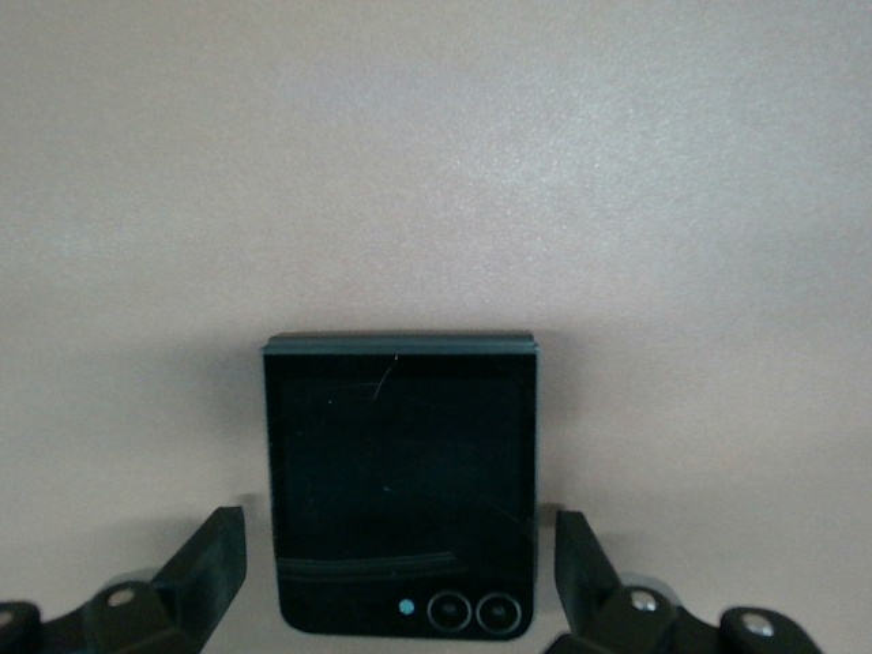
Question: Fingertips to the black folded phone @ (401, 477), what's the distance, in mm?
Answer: 32 millimetres

